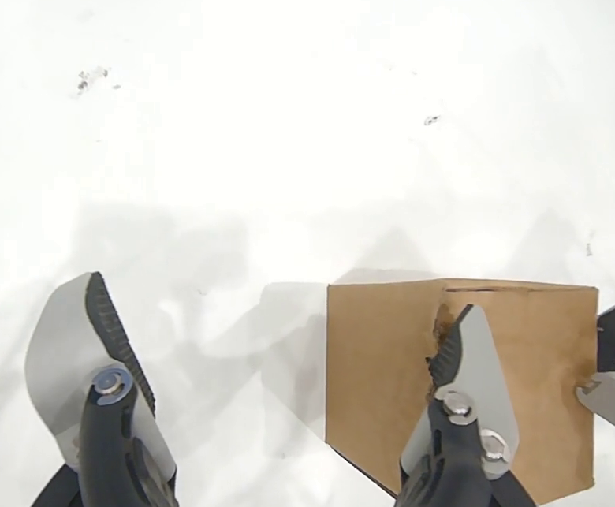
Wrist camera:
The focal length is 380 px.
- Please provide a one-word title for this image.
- Gripper
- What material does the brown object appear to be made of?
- It appears to be made of cardboard.
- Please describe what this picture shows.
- A robotic gripper with grey and black fingers is positioned over a white surface, with a brown box beneath its right finger and part of another device visible at the right edge.
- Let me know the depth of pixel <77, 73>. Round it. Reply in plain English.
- About 0.15m.
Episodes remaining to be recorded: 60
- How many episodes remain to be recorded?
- There are 60 episodes remaining to be recorded.
